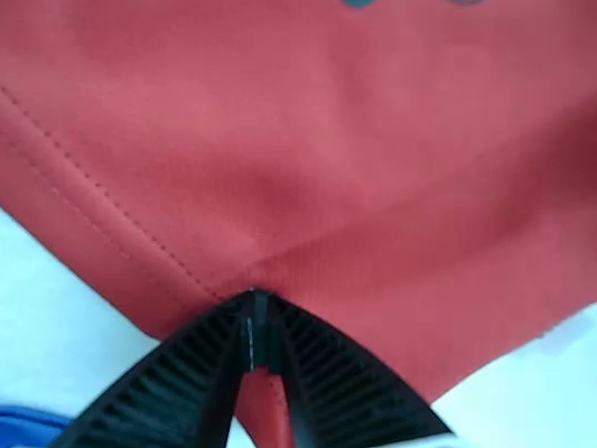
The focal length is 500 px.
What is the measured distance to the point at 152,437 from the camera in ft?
0.261

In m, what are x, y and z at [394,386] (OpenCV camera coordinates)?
(0.017, 0.029, 0.090)

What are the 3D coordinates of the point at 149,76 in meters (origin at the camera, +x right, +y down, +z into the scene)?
(-0.033, -0.033, 0.113)

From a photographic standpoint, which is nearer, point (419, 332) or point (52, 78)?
point (52, 78)

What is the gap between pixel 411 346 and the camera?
0.153 metres

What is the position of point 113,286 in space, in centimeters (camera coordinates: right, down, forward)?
(-4.6, 1.5, 12.5)

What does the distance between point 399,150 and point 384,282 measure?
0.125 ft

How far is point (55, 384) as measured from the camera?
137 millimetres

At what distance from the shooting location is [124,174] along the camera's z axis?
117 mm

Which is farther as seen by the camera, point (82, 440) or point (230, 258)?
point (230, 258)

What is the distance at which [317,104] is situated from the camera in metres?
0.126

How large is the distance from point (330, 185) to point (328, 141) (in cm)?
1.1

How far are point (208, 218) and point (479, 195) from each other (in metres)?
0.079

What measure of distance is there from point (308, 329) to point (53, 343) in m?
0.071

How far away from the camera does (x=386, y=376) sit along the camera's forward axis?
0.305 feet

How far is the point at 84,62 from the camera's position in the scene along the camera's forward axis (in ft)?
0.355

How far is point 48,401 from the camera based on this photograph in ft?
0.453

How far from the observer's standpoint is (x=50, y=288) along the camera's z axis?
0.126 metres

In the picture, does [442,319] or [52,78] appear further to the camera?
[442,319]

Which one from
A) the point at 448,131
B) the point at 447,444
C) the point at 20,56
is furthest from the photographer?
the point at 448,131

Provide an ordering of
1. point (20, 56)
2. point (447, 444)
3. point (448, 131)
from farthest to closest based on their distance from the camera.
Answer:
1. point (448, 131)
2. point (20, 56)
3. point (447, 444)

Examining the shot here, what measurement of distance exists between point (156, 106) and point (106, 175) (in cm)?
1.9

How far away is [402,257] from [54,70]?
3.91 inches
